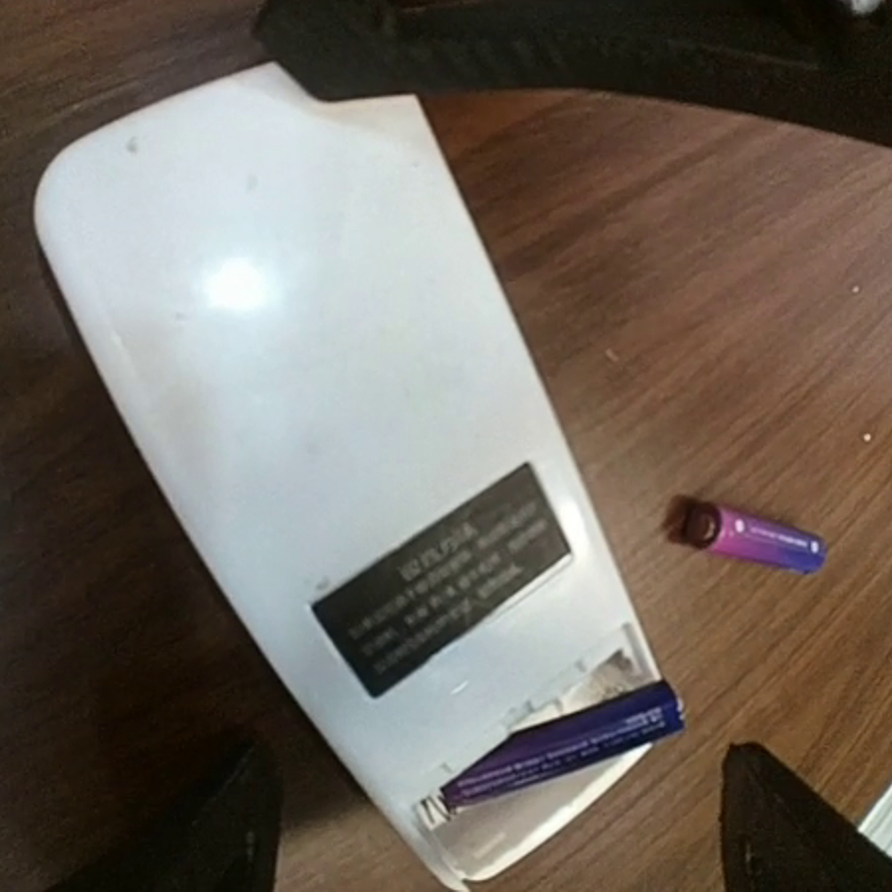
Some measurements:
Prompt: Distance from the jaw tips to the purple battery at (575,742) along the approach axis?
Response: The purple battery at (575,742) is 0.009 meters ahead.

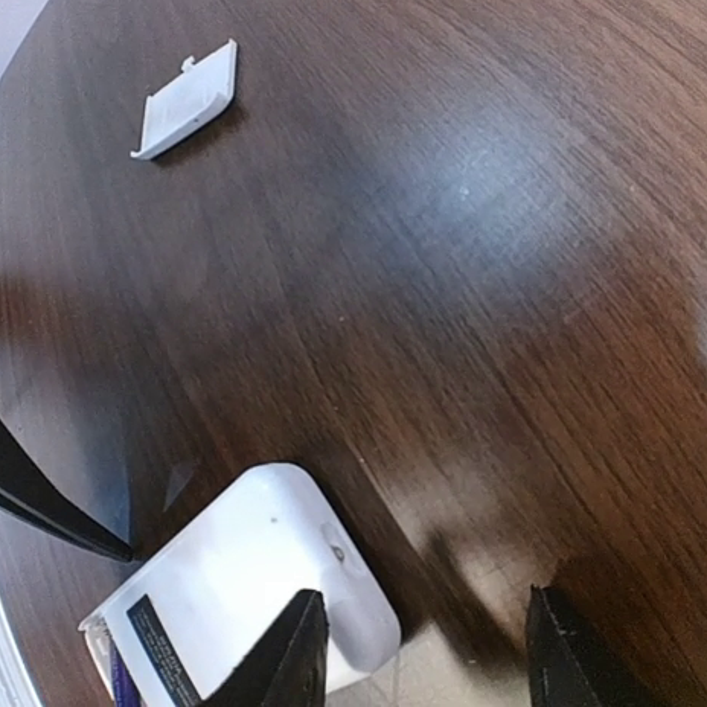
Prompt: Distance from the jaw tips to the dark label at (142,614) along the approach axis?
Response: The dark label at (142,614) is 0.017 meters ahead.

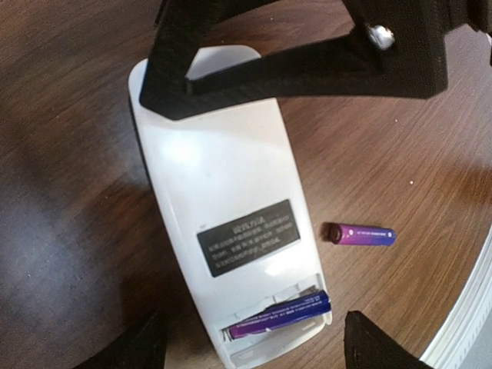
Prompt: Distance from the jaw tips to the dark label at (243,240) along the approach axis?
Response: The dark label at (243,240) is 0.012 meters ahead.

